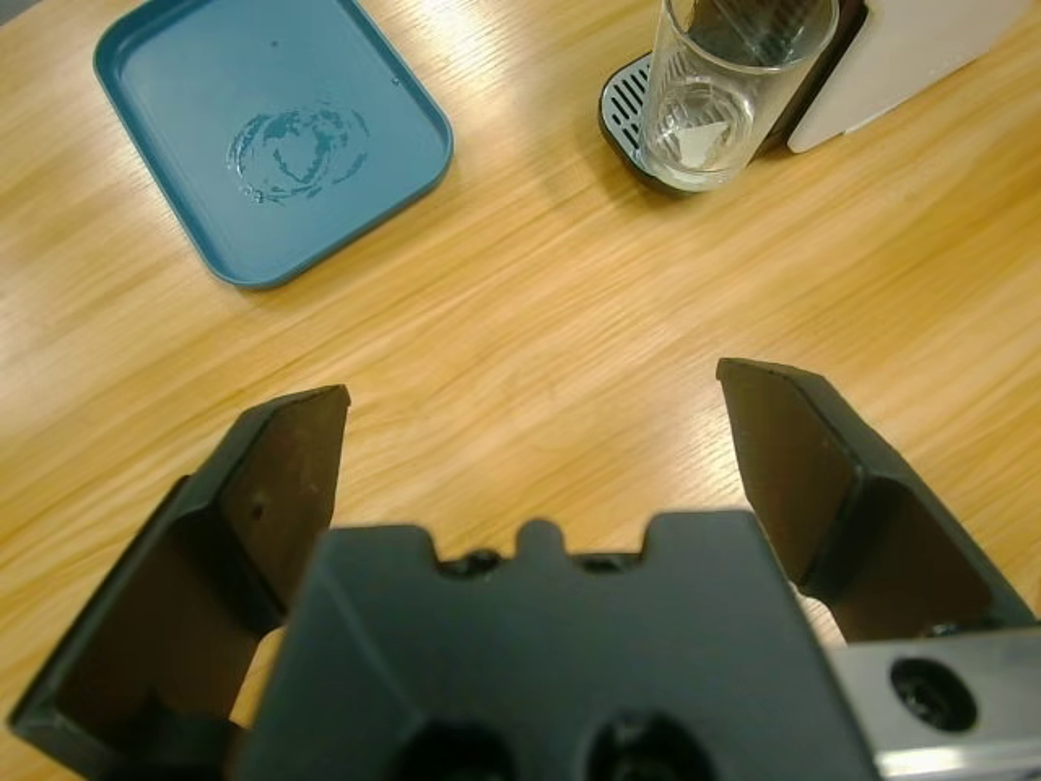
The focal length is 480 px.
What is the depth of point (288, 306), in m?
0.293
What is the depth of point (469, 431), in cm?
27.9
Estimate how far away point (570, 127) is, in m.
0.308
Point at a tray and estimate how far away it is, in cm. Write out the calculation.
Position in the image: (283, 129)
Endpoints: (157, 178), (383, 37)
Size in pixels = √((383 − 157)² + (178 − 37)²) = 266 px
True size ≈ 17.1 cm
Distance from the camera = focal length × true size / size in pixels = 480 × 17.1 / 266 = 30.9 cm
